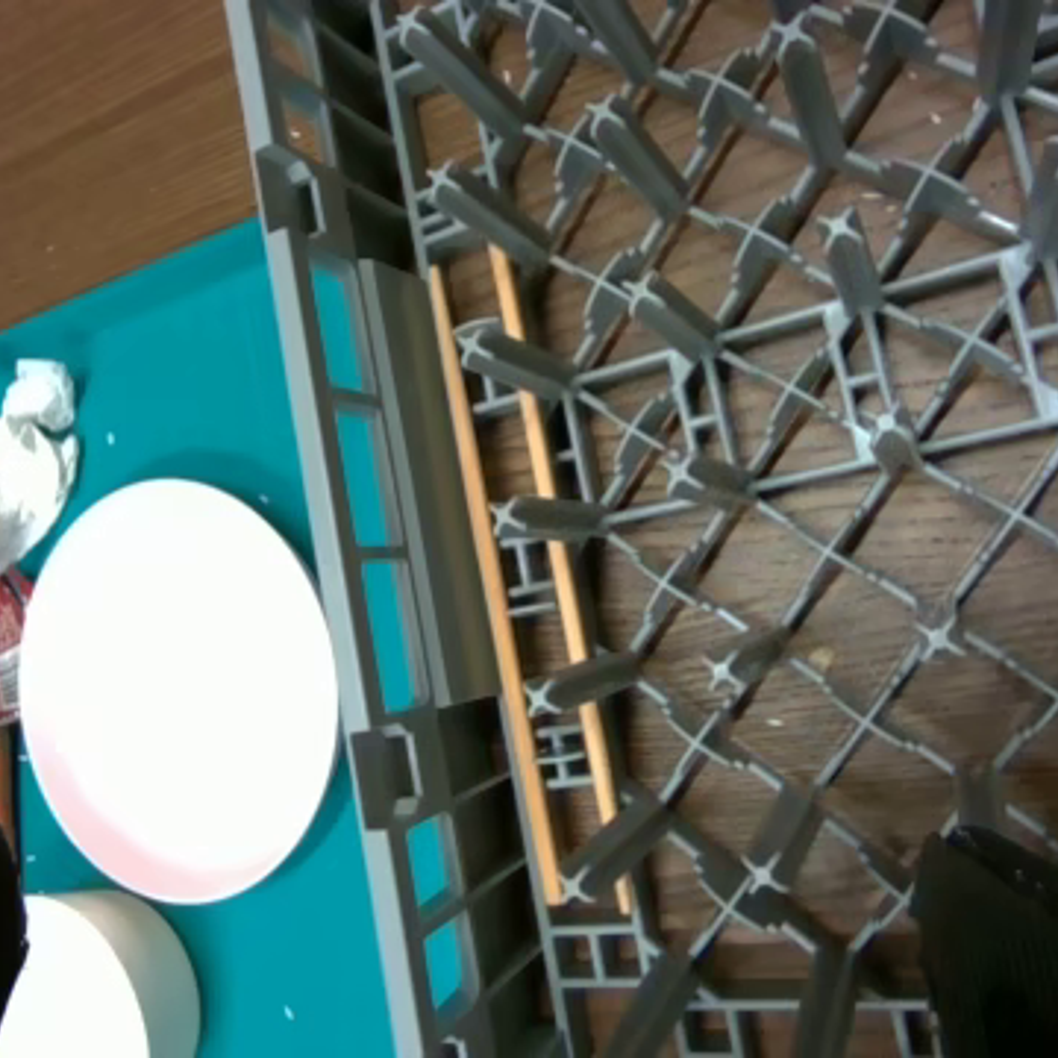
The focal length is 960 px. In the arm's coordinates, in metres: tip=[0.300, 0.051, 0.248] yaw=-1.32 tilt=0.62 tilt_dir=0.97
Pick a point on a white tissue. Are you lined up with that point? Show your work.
White tissue: at (4, 465)
Where the gripper would land if lowered straight down: (788, 646)
Gap right in the picture ≈ -0.362 m
Gap up in the picture ≈ 0.071 m
Picture right, in the arm's axes = (cos(yaw), sin(yaw)) = (cos(-1.32), sin(-1.32)) = (0.248, -0.969)
Picture up, in the arm's axes = (-sin(yaw), cos(yaw)) = (0.969, 0.248)
Move = gap right · picture right + gap up · picture up = -0.362 · (0.248, -0.969) + 0.071 · (0.969, 0.248) = (-0.021, 0.368) m
Target = tip + move = (0.300, 0.051) + (-0.021, 0.368) = (0.279, 0.419) m
Distance to move = √((-0.021)² + 0.368²) = 0.369 m
Lined up (within 0.02 m)? 0.369 ≥ 0.02, so no
